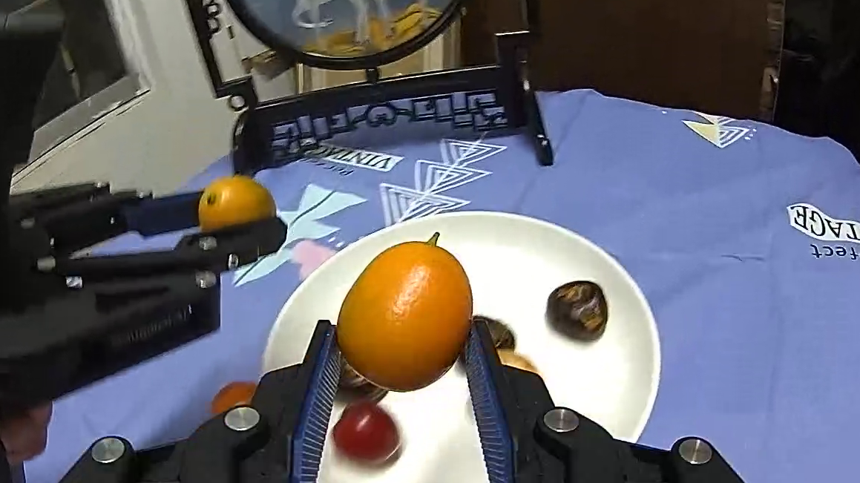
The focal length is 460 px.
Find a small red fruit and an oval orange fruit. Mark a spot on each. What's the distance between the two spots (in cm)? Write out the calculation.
Small red fruit: pixel (365, 434), depth ≈ 22.5 cm
Oval orange fruit: pixel (402, 327), depth ≈ 10.6 cm
Offset across the image ≈ 9.2 cm
Depth offset = 22.5 - 10.6 = 11.9 cm
Distance = √(offset across the image² + depth offset²) = √(9.2² + 11.9²) = 15.0 cm
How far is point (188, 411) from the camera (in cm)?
29.4
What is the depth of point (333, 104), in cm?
54.2
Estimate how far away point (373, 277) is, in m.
0.12
